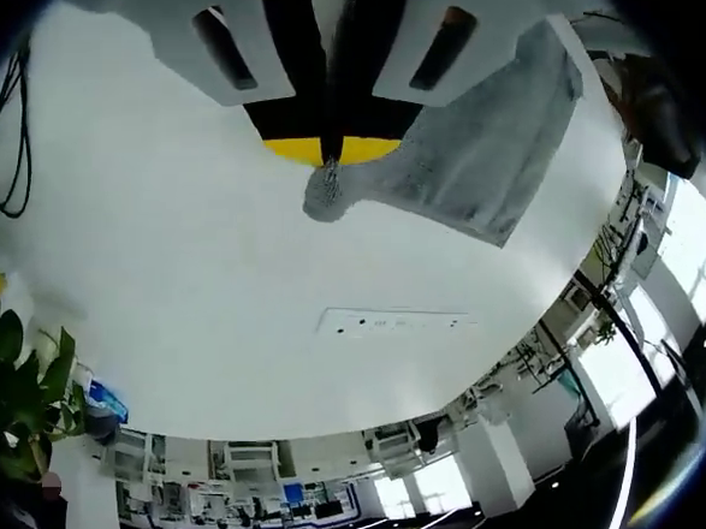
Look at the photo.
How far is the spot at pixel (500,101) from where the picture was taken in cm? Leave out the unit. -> 20.7
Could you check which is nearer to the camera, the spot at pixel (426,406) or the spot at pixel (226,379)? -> spot at pixel (226,379)
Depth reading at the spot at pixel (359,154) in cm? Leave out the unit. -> 10.2
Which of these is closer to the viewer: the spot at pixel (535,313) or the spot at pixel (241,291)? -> spot at pixel (241,291)
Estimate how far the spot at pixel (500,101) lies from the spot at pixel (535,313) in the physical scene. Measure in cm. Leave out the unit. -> 65.1
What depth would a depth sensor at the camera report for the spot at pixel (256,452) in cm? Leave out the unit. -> 168.0
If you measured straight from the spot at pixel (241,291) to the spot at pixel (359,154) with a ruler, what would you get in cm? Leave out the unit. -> 22.1
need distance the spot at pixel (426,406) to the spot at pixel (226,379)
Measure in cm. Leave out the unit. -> 76.7
